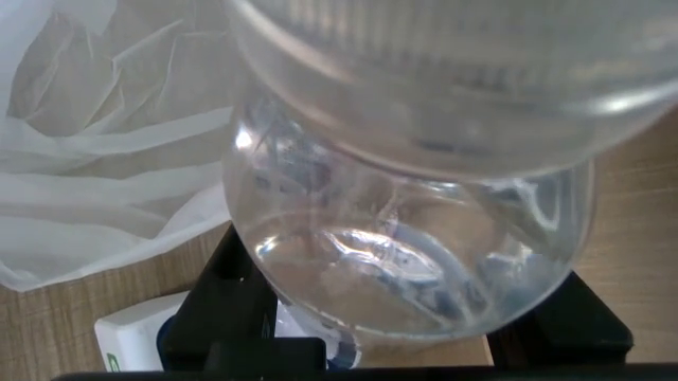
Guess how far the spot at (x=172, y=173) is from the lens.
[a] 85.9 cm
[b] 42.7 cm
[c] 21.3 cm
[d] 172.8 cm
c
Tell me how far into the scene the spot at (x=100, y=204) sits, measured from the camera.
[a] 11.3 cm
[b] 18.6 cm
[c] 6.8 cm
b
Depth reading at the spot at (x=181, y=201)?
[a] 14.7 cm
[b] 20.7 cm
b
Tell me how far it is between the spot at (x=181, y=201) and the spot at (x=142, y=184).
2.3 cm
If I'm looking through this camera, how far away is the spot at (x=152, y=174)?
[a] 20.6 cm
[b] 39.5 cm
a
